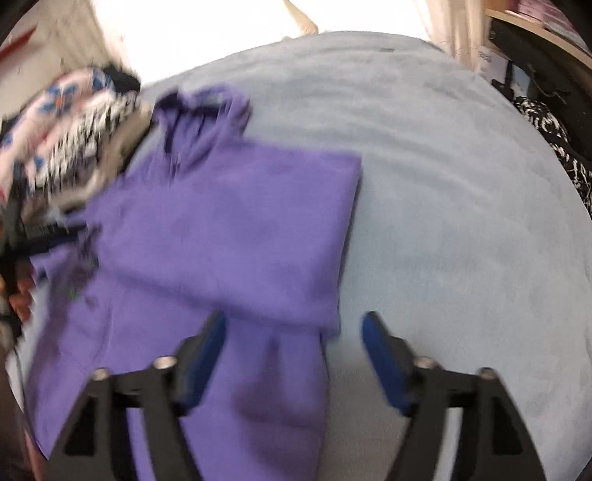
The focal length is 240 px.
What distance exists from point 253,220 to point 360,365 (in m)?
0.163

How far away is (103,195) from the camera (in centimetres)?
36.2

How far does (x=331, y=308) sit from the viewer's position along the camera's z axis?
16.8cm

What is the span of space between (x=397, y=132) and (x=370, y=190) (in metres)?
0.123

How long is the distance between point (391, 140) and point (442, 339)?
0.808 ft

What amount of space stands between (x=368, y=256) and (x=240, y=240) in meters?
0.119

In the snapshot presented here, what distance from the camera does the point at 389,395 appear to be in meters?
0.067

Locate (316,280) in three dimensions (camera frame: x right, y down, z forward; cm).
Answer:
(1.6, 3.0, 18.0)

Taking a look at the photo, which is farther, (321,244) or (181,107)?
(181,107)

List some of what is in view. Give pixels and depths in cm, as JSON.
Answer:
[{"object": "sleeve", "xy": [281, 392], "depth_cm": 14.0}, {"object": "hoodie", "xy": [223, 232], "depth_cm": 23.5}]

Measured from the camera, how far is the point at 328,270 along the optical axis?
182mm

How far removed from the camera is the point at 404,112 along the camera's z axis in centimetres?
31.1

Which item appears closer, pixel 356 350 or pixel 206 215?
pixel 356 350

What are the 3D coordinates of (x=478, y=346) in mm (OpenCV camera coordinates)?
(144, 81, 133)

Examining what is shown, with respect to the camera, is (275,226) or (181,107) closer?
(275,226)

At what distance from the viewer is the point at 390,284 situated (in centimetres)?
18.4

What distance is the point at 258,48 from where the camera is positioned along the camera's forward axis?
2.436 feet

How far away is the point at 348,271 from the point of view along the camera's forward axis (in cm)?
19.6
